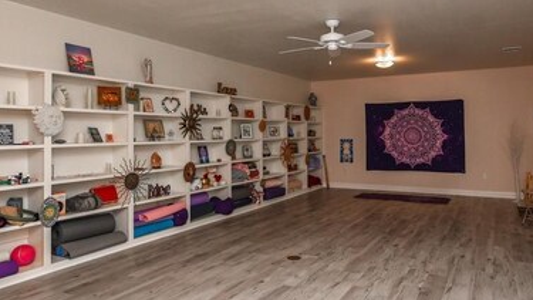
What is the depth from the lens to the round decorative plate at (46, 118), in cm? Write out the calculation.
Edge pixels: (48, 104), (48, 137)
Real size parallel to the image plane ≈ 31.5 cm
Size in pixels = 137 - 104 = 33 px
Focal length ≈ 390 px
Depth = focal length × real size / size in pixels = 390 × 31.5 / 33 = 372.3 cm
